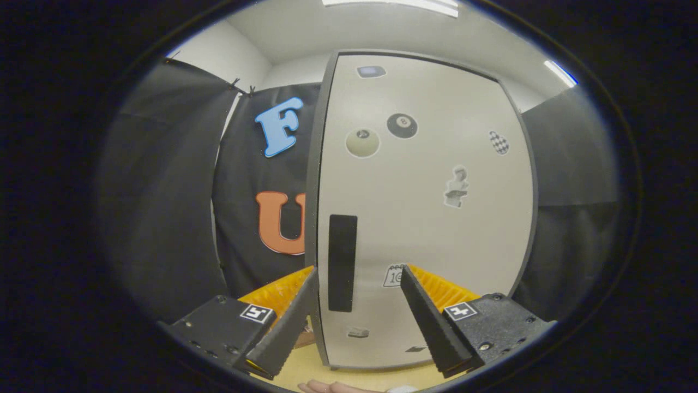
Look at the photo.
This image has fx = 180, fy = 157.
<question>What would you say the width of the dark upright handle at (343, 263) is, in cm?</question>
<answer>3.3 centimetres</answer>
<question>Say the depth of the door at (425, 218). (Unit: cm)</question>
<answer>20.7 centimetres</answer>
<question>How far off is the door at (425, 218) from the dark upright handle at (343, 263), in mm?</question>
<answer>119 millimetres</answer>
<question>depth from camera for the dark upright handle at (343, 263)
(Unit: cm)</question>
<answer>20.7 centimetres</answer>
